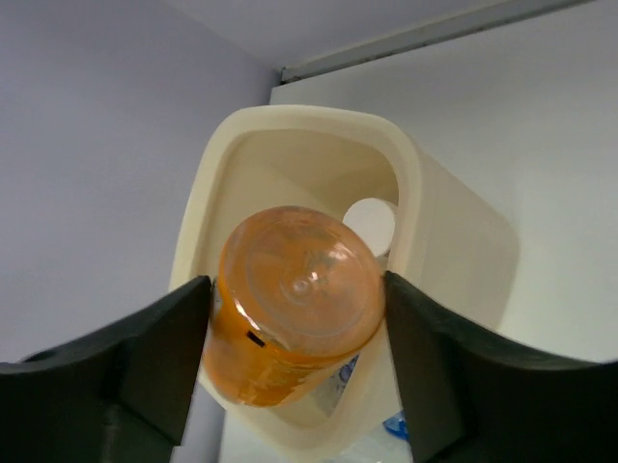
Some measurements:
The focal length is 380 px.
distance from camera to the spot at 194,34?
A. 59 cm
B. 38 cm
A. 59 cm

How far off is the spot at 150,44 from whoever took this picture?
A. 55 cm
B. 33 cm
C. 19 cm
A. 55 cm

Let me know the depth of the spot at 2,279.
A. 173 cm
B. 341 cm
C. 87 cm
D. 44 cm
D. 44 cm

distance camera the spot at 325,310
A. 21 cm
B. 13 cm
B. 13 cm

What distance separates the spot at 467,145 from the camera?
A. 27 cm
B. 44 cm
B. 44 cm

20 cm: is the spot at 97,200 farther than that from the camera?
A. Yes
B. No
A. Yes

